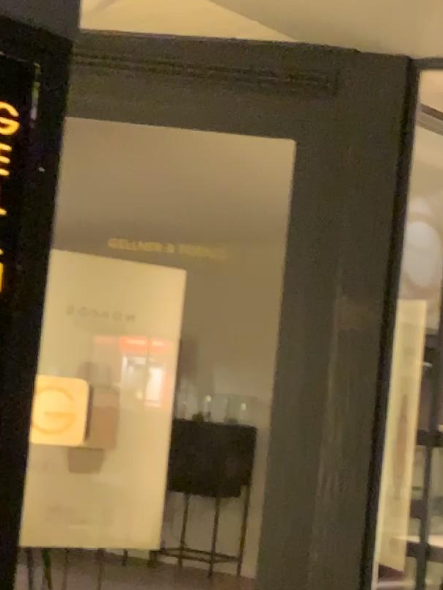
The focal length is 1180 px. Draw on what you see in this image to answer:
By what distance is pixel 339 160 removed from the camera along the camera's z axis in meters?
3.92

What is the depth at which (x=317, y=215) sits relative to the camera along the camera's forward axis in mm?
3937

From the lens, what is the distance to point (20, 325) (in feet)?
7.48

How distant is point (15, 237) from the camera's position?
2.29 meters

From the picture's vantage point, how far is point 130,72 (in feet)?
12.9

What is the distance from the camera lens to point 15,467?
2281 millimetres

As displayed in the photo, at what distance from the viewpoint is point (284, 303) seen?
3.96 metres

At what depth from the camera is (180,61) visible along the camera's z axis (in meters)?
3.92

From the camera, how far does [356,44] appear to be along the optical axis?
12.4 ft

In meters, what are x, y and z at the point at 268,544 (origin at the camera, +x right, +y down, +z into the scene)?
(0.15, 0.81, 3.80)
